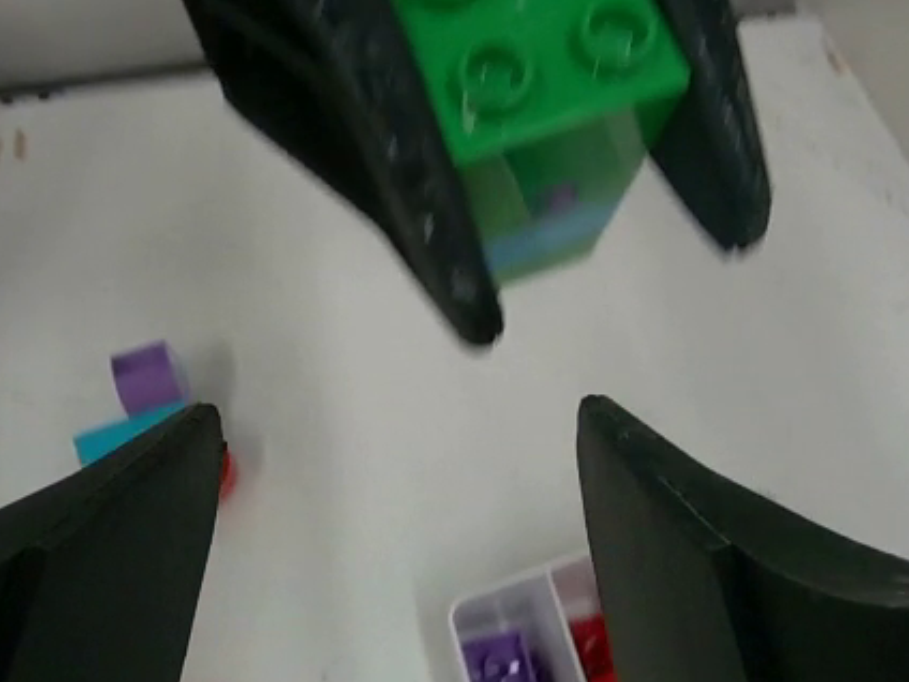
the tray at (x=494, y=638) sideways correction	3.8 cm right
remaining gripper advance to the tray at (x=494, y=638)	6.3 cm
